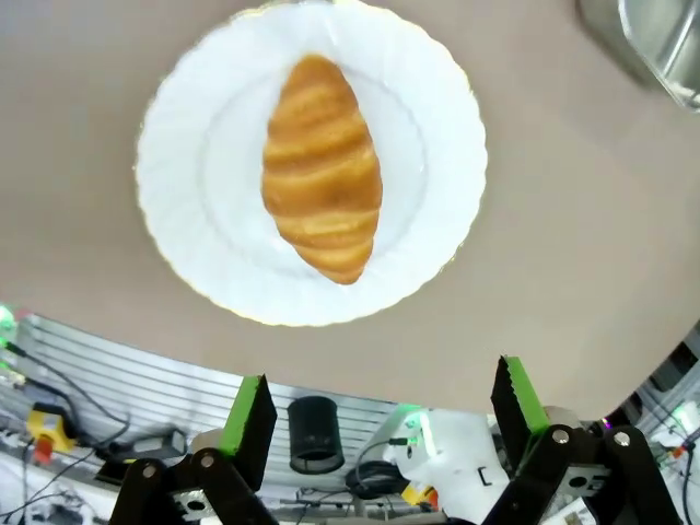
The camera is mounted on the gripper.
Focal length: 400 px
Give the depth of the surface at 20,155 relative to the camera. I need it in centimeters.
20.2 cm
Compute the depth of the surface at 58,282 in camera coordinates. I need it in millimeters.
265 mm
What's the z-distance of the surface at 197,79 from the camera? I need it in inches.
7.6 in
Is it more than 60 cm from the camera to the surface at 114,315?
no
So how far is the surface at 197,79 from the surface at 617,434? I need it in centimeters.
24.5 cm
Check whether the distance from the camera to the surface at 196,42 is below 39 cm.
yes
